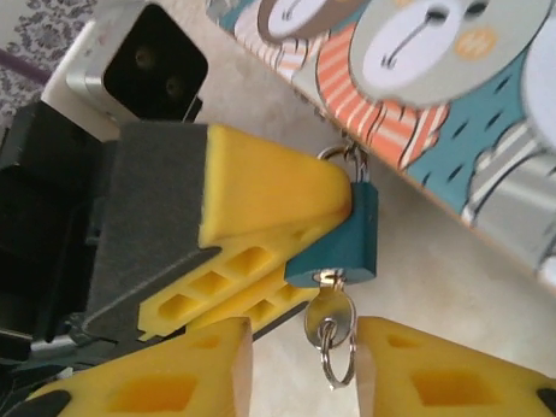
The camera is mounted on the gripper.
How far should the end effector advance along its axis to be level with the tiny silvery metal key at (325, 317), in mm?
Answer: Something like 18 mm.
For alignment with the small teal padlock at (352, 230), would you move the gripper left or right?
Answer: From what I can see, right.
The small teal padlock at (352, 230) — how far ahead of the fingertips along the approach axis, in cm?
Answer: About 3.1 cm, forward only.
